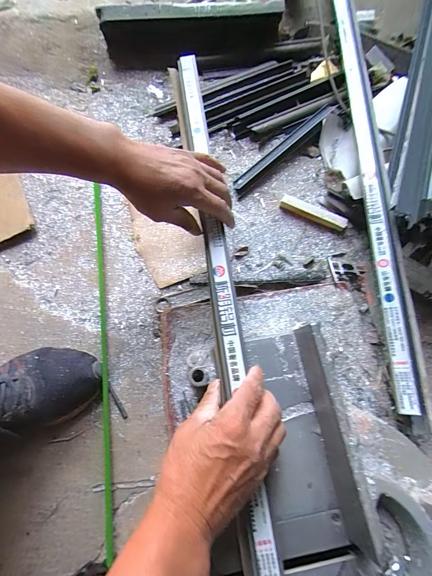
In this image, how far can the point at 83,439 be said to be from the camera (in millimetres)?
439

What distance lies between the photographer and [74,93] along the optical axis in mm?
643

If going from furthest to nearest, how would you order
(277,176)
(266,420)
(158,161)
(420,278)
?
(277,176), (420,278), (158,161), (266,420)

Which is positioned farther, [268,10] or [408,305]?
[268,10]

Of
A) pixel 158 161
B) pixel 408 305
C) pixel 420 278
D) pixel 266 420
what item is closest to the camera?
pixel 266 420

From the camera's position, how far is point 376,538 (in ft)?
0.849

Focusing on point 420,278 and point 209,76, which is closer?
point 420,278

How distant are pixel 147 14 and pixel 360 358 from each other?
770 mm

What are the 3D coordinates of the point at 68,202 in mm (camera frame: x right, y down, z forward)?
(-291, -169, 570)

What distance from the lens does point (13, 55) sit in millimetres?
641

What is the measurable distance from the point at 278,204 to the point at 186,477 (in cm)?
46.7

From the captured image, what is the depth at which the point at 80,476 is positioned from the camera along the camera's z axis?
0.425 metres

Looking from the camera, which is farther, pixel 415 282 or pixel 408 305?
pixel 415 282

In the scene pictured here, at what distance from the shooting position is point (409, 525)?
11.94 inches

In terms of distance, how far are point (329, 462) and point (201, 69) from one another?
2.555 feet

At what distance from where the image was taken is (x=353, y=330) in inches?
18.22

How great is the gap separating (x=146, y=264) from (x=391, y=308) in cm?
39.5

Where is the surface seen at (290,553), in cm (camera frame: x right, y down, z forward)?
(8.0, 28.4, 31.0)

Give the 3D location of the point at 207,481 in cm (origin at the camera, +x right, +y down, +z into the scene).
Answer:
(-0.7, 16.0, 23.9)

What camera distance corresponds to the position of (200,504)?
0.232m

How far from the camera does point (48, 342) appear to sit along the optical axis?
0.478 meters

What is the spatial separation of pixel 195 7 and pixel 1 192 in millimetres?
535

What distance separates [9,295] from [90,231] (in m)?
0.176
